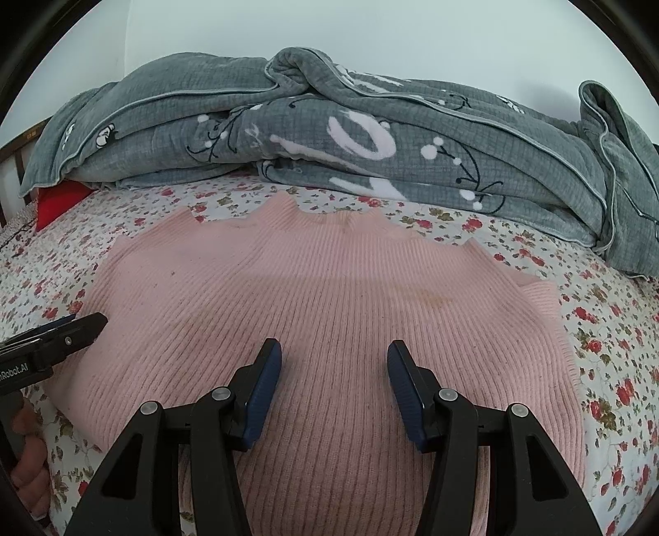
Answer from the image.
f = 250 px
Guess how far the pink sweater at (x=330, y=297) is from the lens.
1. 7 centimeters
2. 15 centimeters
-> 2
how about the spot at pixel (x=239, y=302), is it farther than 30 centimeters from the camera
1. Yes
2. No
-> 2
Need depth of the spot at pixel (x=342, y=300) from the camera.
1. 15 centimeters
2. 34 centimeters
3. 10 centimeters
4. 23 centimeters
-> 1
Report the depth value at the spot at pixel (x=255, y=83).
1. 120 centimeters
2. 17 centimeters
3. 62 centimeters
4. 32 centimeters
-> 4
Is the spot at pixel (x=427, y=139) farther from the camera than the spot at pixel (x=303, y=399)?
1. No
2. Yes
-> 2
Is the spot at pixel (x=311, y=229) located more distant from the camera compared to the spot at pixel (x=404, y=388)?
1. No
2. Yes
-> 2
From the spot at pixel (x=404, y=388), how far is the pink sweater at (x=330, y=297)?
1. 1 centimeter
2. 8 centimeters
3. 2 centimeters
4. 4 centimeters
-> 2
